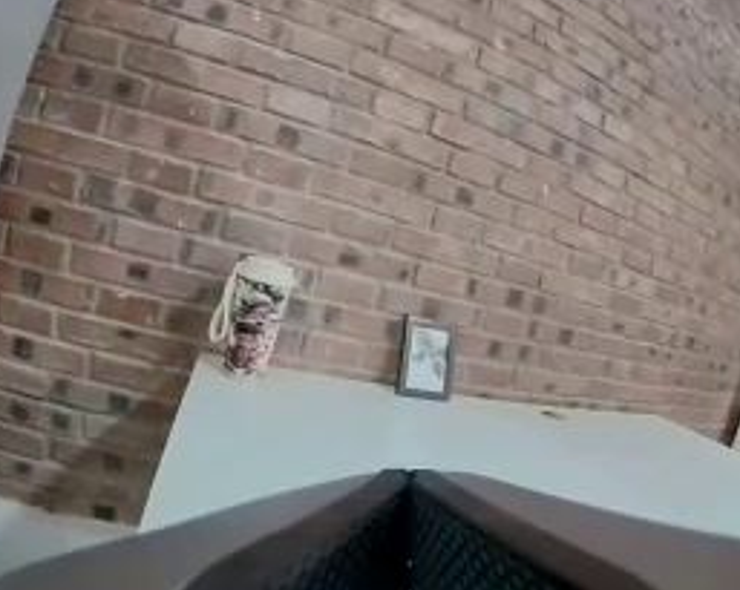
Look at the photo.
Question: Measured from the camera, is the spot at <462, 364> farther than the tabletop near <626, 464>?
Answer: yes

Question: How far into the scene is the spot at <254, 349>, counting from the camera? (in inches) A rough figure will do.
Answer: 25 in

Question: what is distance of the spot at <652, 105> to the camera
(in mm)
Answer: 919 mm

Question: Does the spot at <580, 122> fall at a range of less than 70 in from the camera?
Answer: yes

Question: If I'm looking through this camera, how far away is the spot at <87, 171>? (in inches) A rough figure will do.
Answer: 24 in

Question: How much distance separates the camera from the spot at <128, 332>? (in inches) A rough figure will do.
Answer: 27 in

